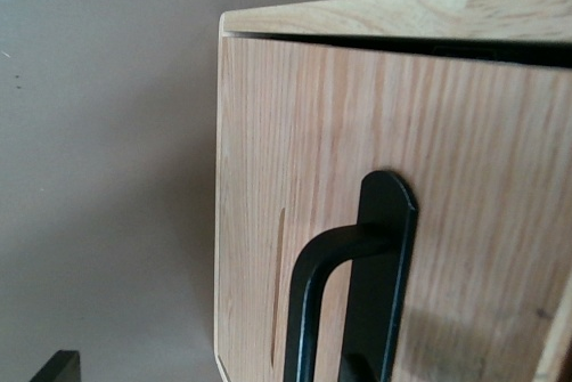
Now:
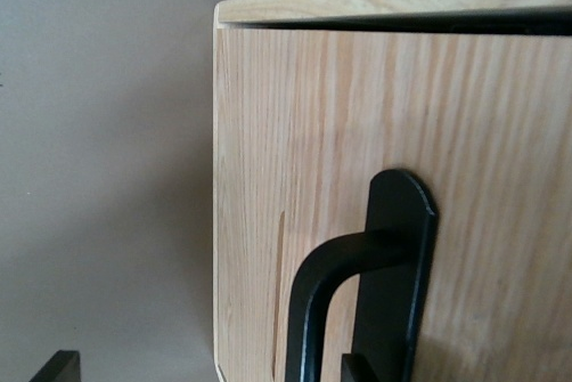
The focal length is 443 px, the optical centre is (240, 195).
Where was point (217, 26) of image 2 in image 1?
[222, 34]
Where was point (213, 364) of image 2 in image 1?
[213, 354]
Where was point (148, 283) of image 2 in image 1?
[153, 276]
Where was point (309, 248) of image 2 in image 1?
[307, 240]
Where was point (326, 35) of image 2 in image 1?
[324, 51]
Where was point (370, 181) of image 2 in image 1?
[362, 181]
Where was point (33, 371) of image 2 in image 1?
[42, 359]
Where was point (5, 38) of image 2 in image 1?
[23, 43]
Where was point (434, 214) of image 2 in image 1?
[415, 209]
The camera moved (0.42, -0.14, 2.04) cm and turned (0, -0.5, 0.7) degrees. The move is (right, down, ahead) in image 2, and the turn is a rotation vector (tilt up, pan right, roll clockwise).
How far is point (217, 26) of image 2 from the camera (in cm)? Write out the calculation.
In image 1: (222, 34)
Lens distortion: small
With the camera's turn undone = (222, 34) rotated by (0, 0.5, -0.7) degrees = (224, 34)
Disparity in y = 34 - 26 = 8 px, too small to triangulate
Estimated depth ≈ 32.8 cm
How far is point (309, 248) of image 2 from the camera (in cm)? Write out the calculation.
In image 1: (307, 240)
Lens distortion: small
With the camera's turn undone = (307, 240) rotated by (0, 0.5, -0.7) degrees = (312, 239)
Disparity in y = 239 - 248 = -9 px, too small to triangulate
Estimated depth ≈ 19.3 cm
